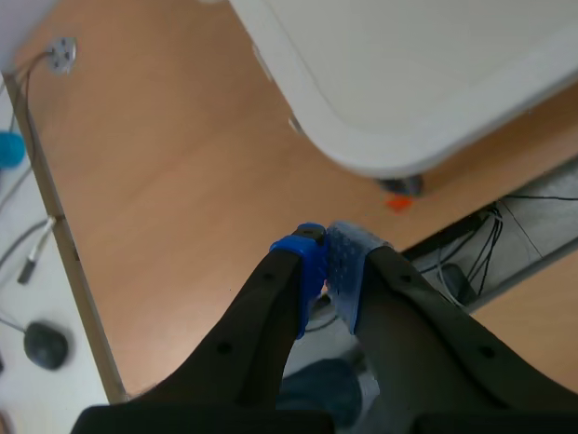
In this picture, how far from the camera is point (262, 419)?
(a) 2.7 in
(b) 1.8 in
(b)
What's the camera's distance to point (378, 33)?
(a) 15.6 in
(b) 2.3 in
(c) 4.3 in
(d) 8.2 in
(d)
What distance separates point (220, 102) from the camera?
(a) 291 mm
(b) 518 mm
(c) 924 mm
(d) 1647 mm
(b)
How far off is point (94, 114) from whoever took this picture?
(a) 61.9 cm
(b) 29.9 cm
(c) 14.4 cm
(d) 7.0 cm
(a)
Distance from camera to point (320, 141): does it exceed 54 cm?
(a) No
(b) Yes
(a)
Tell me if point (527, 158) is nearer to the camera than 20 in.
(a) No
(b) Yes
(b)
